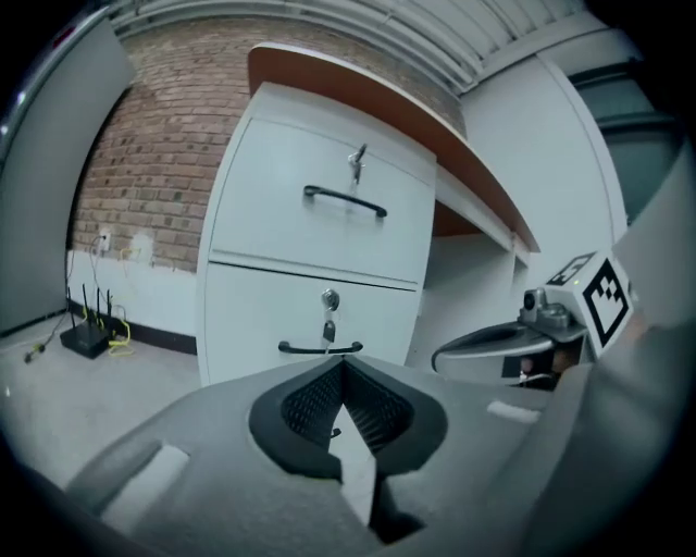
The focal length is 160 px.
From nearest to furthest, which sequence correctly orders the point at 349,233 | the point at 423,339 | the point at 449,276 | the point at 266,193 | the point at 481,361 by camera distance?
1. the point at 481,361
2. the point at 266,193
3. the point at 349,233
4. the point at 449,276
5. the point at 423,339

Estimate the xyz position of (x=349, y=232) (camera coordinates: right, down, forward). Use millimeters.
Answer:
(9, -54, 207)

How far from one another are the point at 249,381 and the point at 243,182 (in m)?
0.195

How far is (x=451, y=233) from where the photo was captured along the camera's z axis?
0.664 meters

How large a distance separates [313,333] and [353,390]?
126 millimetres

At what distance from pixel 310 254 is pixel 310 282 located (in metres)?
0.034

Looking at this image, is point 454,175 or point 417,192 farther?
point 454,175

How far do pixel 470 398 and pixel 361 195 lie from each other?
22.6 centimetres

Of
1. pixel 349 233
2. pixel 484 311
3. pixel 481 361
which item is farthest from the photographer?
pixel 484 311

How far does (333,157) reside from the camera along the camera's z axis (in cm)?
18.9

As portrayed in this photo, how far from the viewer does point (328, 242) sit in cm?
19.9

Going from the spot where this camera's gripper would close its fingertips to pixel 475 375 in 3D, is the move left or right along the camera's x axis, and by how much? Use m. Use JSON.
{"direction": "right", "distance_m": 0.104}

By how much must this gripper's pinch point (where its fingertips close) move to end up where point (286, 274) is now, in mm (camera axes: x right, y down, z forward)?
(-73, -53, 76)

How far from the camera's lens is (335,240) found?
0.662 ft

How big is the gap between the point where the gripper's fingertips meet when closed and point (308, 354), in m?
0.121

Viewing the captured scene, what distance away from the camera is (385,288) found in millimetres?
235

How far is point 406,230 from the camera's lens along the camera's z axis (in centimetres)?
23.9

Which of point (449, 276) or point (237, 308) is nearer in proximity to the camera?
point (237, 308)

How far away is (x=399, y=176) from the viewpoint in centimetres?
22.7

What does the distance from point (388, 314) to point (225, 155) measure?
0.308 meters

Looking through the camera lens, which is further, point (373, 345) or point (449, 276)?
point (449, 276)

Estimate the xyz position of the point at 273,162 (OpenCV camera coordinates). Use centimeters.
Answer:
(-8.2, -13.3, 16.6)

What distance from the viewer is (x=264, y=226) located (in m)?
0.172

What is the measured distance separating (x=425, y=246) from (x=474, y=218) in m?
0.227

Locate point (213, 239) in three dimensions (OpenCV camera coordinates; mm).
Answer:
(-142, -38, 153)

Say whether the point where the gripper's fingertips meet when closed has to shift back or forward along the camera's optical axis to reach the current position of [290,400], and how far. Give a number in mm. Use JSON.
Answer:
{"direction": "back", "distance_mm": 56}

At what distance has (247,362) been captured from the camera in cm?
17.6
